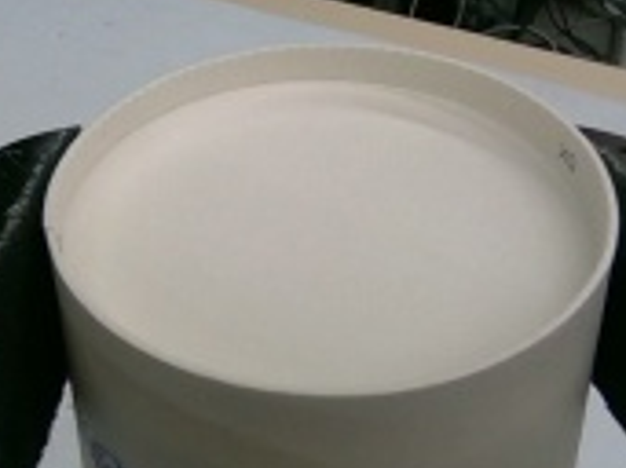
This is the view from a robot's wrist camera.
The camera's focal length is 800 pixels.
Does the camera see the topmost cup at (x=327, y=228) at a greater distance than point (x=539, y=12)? no
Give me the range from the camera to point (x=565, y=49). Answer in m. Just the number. 1.882
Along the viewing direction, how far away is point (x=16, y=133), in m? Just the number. 0.417
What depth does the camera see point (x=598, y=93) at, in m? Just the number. 0.447
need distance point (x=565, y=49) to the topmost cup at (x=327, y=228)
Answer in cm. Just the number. 193.6
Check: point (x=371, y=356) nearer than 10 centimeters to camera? yes
